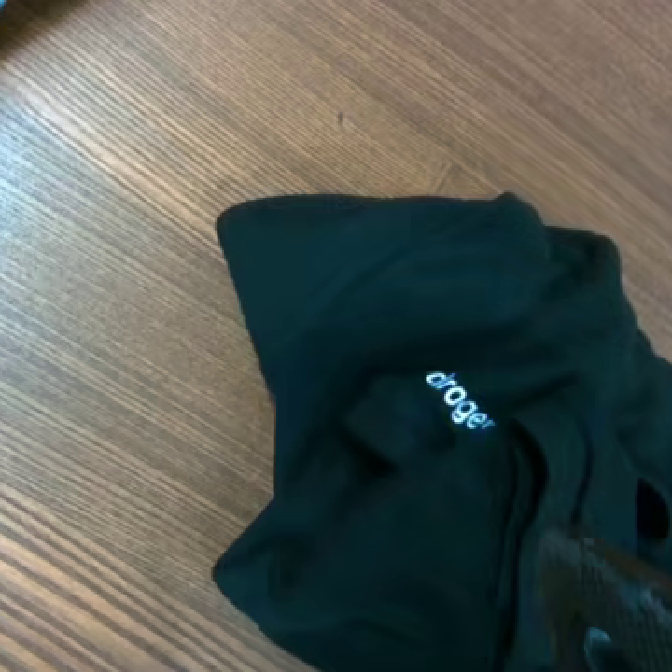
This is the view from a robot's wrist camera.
(1) For this frame, decide whether the end effector is aligned with the black garment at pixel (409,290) to within 3 cm.
Solution: no
(2) left/right distance from the fingertips to the small white logo
Solution: 8.2 cm to the right
(3) how far do the fingers have to go forward to get to the black garment
Solution: approx. 14.3 cm
(4) Along the approach direction, how far must the gripper still advance to reach the small white logo?
Solution: approx. 12.8 cm
